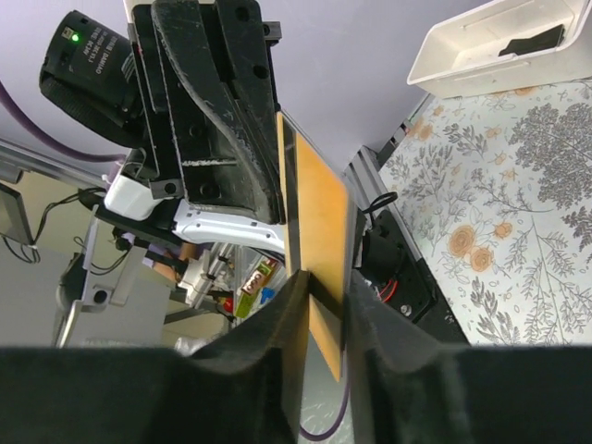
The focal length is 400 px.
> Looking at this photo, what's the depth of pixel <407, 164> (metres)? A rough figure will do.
Roughly 0.62 m from the viewpoint.
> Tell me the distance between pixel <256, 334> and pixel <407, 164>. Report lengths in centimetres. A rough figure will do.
Roughly 58 cm.
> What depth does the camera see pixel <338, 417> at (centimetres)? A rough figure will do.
53 cm from the camera.
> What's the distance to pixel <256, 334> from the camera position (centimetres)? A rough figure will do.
It's 8 cm away.
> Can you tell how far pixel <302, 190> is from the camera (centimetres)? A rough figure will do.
Depth: 13 cm.
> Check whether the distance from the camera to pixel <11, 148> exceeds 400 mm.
yes
